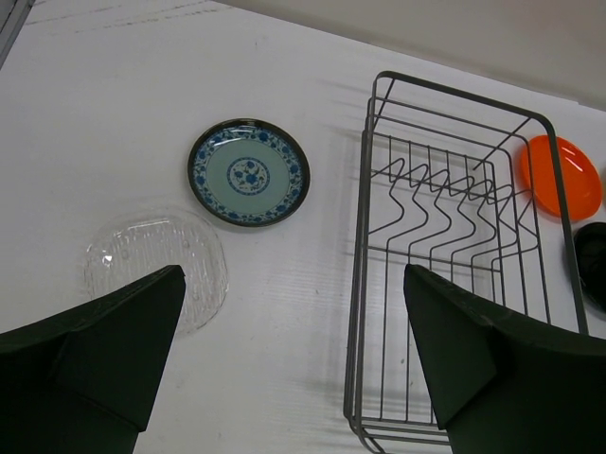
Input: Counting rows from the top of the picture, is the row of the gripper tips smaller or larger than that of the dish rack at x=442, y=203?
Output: larger
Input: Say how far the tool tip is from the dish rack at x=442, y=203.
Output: 17.0 inches
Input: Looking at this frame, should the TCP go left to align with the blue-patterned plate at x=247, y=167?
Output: yes
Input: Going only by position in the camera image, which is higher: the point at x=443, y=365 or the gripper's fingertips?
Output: the gripper's fingertips
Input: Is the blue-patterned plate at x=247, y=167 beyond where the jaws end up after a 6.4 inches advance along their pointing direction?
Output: yes
